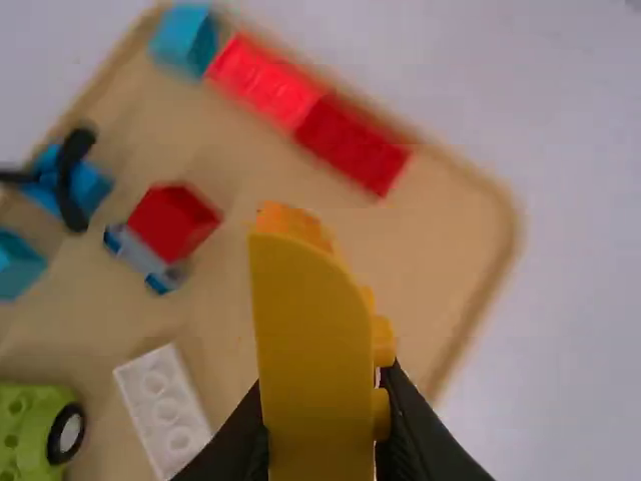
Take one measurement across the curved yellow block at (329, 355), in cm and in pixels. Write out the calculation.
True size ≈ 2.0 cm
Endpoints: (258, 360), (372, 352)
Apparent size = √((372 - 258)² + (360 - 352)²) = 114 px
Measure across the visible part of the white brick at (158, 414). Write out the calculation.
True size ≈ 3.4 cm
Endpoints: (135, 425), (196, 399)
Apparent size = √((196 - 135)² + (425 - 399)²) = 66 px
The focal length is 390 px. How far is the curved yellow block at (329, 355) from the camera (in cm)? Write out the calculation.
Depth = focal length · true size / apparent size = 390 · 2.0 / 114 = 6.8 cm
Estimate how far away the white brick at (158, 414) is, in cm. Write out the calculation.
Depth = focal length · true size / apparent size = 390 · 3.4 / 66 = 20.1 cm
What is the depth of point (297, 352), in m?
0.068
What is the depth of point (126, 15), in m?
0.240
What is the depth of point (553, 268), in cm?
24.3
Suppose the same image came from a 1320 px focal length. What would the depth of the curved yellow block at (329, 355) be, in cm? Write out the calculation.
Depth = focal length · true size / apparent size = 1320 · 2.0 / 114 = 23.2 cm
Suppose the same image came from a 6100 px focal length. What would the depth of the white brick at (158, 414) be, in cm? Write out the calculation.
Depth = focal length · true size / apparent size = 6100 · 3.4 / 66 = 314.2 cm
